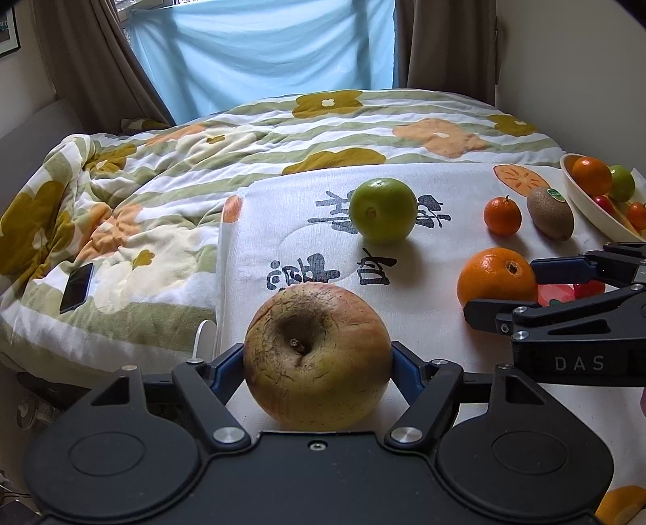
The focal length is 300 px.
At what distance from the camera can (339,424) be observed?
0.380 feet

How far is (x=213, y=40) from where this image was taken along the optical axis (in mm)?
1042

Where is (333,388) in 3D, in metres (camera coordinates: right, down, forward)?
(0.006, 0.041, 0.110)

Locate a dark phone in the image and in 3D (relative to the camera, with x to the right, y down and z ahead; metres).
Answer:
(76, 286), at (-0.538, 0.015, 0.513)

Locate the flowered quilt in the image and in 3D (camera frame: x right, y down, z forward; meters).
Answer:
(161, 194), at (-0.435, -0.239, 0.734)

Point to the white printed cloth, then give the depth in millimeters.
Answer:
[436, 343], 180 millimeters

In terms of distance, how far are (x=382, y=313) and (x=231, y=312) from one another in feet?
0.339

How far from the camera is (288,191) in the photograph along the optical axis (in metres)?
0.306

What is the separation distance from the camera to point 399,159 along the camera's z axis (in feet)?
2.189

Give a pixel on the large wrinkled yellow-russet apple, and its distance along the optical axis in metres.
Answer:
[317, 355], 0.116 metres

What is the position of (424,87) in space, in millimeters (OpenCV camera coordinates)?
(530, -961, 1207)

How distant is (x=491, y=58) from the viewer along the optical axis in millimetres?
984

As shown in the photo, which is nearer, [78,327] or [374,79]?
[78,327]

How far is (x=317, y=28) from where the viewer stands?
1078mm

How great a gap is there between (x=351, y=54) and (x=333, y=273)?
149.9cm

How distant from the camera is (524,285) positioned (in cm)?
15.3

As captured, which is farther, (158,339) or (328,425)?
(158,339)

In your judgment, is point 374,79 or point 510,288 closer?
point 510,288

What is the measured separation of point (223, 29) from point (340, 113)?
2.679 ft

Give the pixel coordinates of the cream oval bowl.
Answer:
[585,202]

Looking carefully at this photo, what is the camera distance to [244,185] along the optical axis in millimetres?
689

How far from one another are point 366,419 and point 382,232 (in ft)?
0.442
